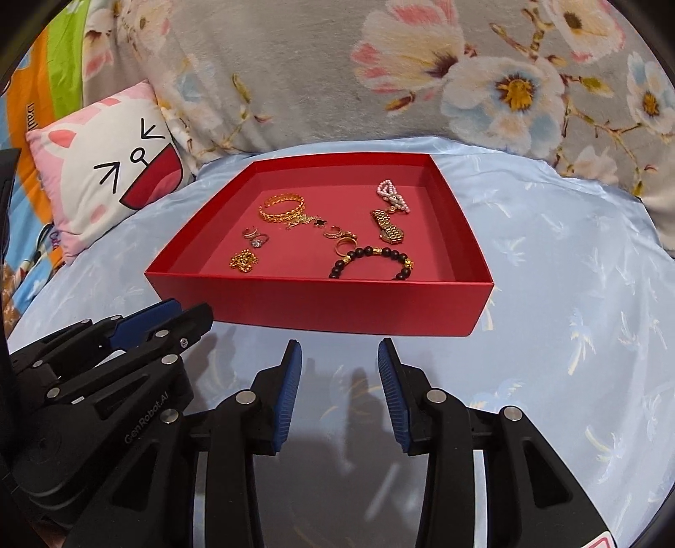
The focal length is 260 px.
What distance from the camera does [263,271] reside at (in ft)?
0.747

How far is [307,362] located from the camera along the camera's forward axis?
15.8 cm

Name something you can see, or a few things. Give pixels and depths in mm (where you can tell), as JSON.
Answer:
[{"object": "grey floral blanket", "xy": [379, 72], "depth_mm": 308}, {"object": "pearl string", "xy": [392, 195]}, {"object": "gold bangle", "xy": [282, 207]}, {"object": "black bead bracelet", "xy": [371, 261]}, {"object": "gold watch", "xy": [387, 227], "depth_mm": 245}, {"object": "red tray", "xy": [320, 303], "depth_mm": 152}]

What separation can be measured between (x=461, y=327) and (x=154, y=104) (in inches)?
29.85

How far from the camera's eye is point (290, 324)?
17.3 centimetres

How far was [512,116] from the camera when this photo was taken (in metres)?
0.289

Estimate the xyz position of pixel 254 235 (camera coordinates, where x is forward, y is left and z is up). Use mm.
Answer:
(269, 91, 53)

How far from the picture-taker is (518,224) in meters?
0.244

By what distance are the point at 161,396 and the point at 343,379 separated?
10.4 cm

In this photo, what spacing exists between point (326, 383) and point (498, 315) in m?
0.134

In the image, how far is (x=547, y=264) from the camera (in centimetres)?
19.5

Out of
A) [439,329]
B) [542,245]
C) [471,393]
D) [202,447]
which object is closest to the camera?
[202,447]

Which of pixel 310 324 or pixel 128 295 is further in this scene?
pixel 128 295

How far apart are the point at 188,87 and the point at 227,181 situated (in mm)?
284

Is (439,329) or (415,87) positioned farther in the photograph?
(415,87)

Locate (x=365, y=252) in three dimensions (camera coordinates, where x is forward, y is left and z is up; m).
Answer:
(0.227, -0.023, 0.028)

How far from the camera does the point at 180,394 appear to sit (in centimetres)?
7.5

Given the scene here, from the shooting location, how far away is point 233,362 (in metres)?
0.160
